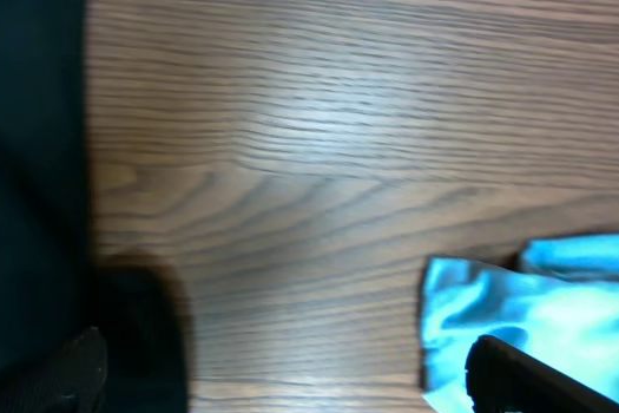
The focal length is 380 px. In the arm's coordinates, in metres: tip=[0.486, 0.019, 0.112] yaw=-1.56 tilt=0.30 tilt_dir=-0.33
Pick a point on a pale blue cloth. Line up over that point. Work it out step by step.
Pale blue cloth: at (574, 308)
Where the gripper would land: (265, 237)
Gap right in the image ≈ 0.185 m
Gap up in the image ≈ -0.044 m
Image right, in the arm's axes = (cos(yaw), sin(yaw)) = (cos(-1.56), sin(-1.56)) = (0.011, -1.000)
Image up, in the arm's axes = (-sin(yaw), cos(yaw)) = (1.000, 0.011)
Move = gap right · image right + gap up · image up = 0.185 · (0.011, -1.000) + (-0.044) · (1.000, 0.011) = (-0.042, -0.185) m
Goal = tip + move = (0.486, 0.019) + (-0.042, -0.185) = (0.444, -0.166) m
Length of the move = √((-0.042)² + (-0.185)²) = 0.190 m
Lined up before moving (within 0.02 m)? 0.190 ≥ 0.02, so no
